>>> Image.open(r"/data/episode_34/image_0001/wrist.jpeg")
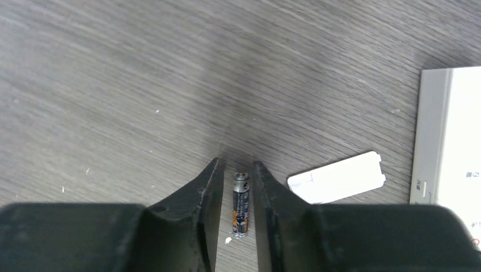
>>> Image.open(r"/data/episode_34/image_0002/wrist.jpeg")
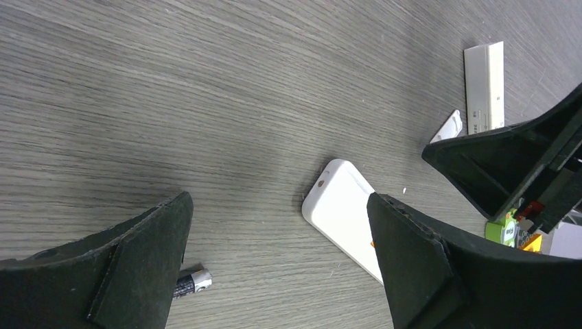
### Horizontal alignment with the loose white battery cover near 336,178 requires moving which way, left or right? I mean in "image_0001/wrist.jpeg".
right

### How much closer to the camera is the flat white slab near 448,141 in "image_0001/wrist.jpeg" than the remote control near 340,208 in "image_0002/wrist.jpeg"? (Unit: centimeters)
7.4cm

